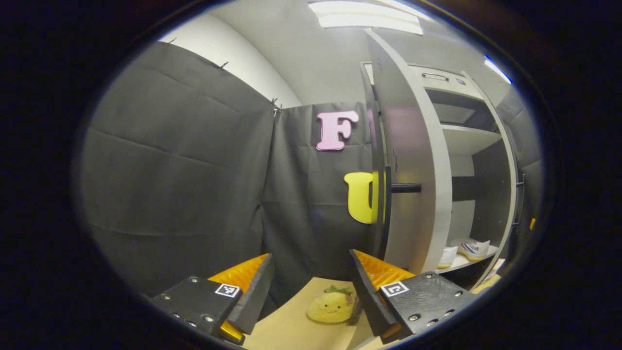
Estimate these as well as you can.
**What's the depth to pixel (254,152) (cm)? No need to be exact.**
Roughly 115 cm from the viewpoint.

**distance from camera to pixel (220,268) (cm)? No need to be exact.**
It's roughly 70 cm from the lens.

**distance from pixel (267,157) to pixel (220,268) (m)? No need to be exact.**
Somewhere around 1.06 m.

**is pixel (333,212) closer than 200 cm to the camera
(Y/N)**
Y

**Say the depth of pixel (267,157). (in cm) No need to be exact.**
Roughly 129 cm.

